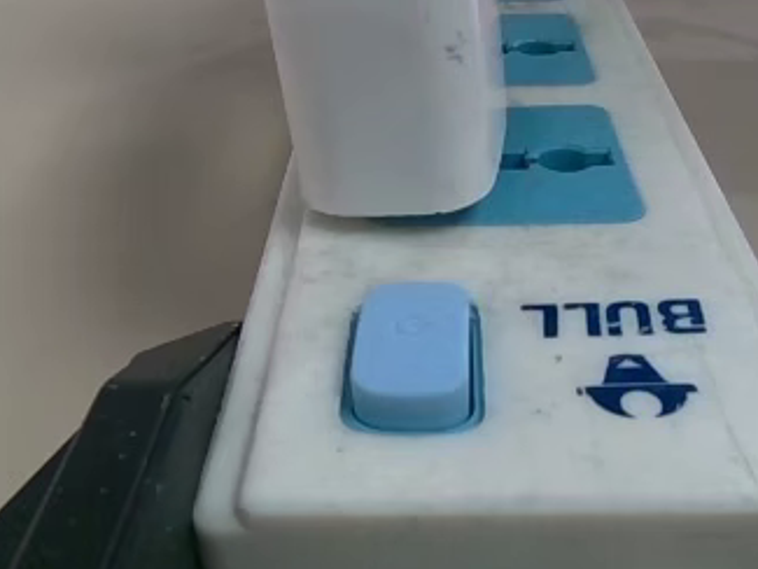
> Which way should the wrist camera pan, right or left, to bring the power strip to the middle of the image?
right
> As a diptych made by cutting this image in two, which panel omits the power strip, left or right?
left
